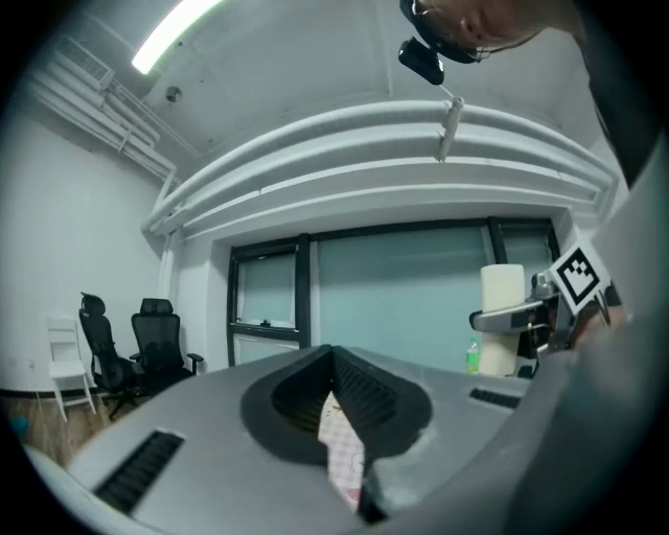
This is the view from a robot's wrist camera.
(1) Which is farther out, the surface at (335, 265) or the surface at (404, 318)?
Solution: The surface at (335, 265).
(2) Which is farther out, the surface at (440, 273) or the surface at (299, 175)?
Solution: The surface at (440, 273).
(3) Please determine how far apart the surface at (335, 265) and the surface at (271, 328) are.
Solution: Roughly 0.83 meters.
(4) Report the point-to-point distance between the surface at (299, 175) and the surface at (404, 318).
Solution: Roughly 1.27 meters.
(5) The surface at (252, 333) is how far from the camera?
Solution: Roughly 1.38 meters.
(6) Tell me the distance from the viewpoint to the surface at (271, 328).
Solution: Roughly 1.35 meters.
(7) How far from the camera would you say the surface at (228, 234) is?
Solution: Roughly 1.31 meters.
